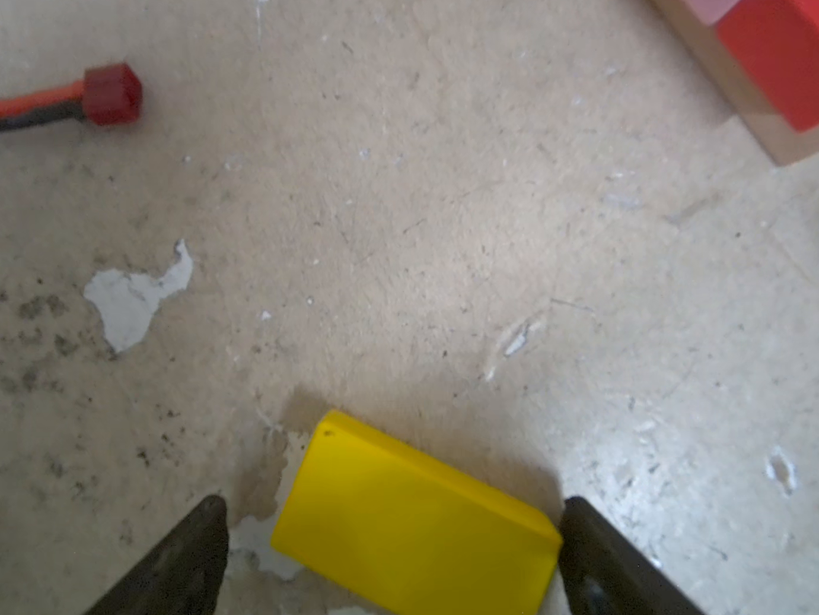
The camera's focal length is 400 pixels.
If each half of the frame held a separate inventory, which half's inventory, right or left, would contain the red plug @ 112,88?
(1) left
(2) right
-> (1) left
If the yellow block @ 393,524 were in the middle of the frame, which direction, left or right, would the camera turn to put the red plug there instead?
(1) right
(2) left
-> (2) left
Turn the image a quarter turn anticlockwise: which of the red plug or the yellow block @ 393,524 is then nearer the left-hand edge?
(1) the red plug
(2) the yellow block
-> (1) the red plug
